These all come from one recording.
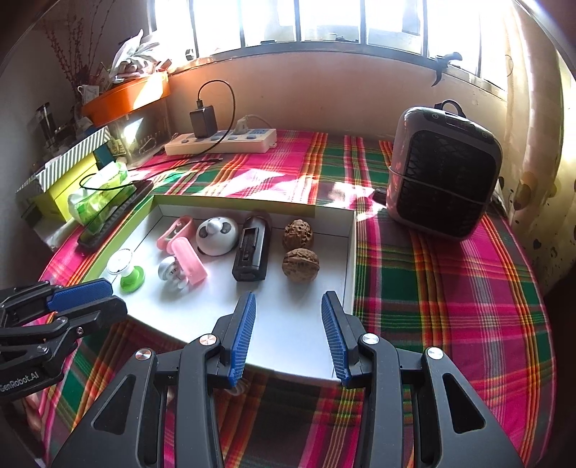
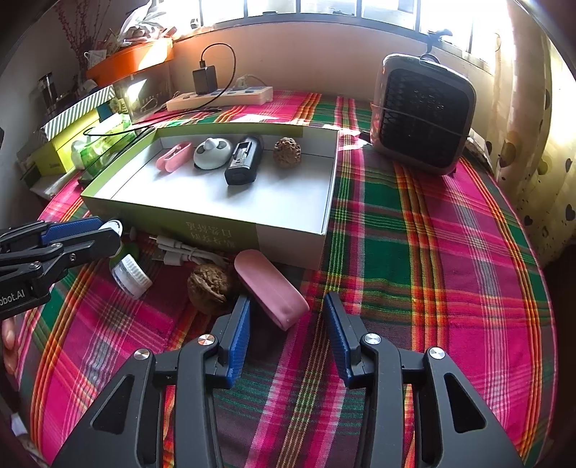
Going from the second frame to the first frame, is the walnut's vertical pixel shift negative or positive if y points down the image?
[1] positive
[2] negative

[1] positive

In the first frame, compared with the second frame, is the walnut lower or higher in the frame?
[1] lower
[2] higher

[1] lower

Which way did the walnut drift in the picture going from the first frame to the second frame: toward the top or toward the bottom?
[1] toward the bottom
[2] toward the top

[2] toward the top

